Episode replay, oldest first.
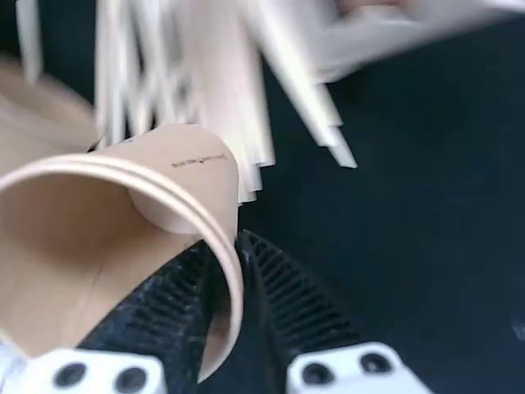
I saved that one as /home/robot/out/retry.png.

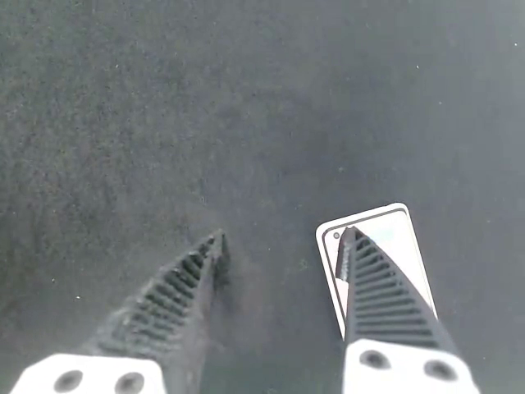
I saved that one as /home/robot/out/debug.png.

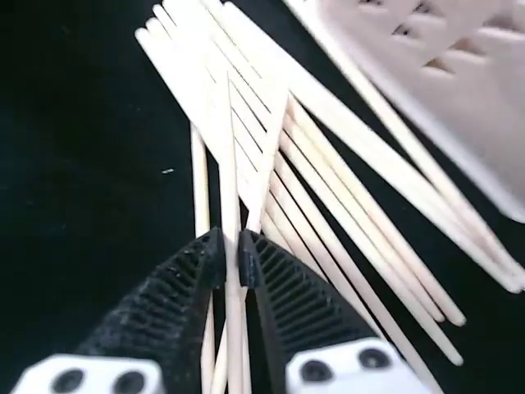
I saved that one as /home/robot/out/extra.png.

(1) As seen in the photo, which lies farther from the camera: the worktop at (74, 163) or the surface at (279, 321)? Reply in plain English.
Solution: The worktop at (74, 163) is the farther one.
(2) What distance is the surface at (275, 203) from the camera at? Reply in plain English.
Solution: That's 15.5 cm.
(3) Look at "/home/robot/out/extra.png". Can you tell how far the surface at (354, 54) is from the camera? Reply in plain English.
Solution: Close to 15.2 cm.
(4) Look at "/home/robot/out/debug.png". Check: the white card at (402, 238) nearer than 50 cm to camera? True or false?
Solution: true
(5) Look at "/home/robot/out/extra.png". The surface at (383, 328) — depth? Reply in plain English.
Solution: Close to 15.6 cm.
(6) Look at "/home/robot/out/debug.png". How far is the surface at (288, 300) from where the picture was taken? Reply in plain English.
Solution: Around 25.4 cm.
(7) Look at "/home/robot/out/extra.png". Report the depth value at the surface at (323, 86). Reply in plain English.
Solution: Around 15.4 cm.
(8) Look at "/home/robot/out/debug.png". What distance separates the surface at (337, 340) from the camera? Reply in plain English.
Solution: It's roughly 25.9 cm from the lens.
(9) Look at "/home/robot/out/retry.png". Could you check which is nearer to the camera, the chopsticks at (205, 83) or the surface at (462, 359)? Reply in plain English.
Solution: The chopsticks at (205, 83) are the nearer one.
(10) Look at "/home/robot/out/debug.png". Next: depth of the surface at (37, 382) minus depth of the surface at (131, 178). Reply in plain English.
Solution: My estimate is -17.0 cm.
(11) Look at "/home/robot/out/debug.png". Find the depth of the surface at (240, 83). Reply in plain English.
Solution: About 26.1 cm.
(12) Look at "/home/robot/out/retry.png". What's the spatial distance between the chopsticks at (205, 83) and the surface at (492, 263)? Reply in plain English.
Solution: Just about 29.8 cm.
